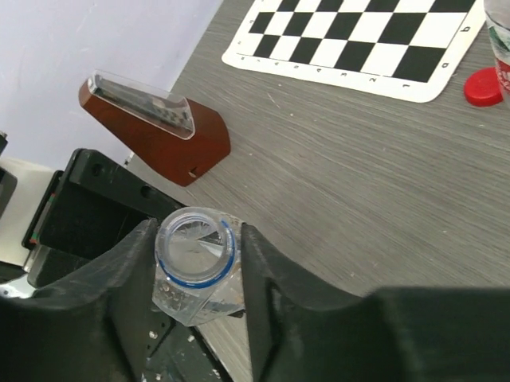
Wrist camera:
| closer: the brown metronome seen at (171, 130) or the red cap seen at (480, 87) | the red cap |
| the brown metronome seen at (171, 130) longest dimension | 186mm |
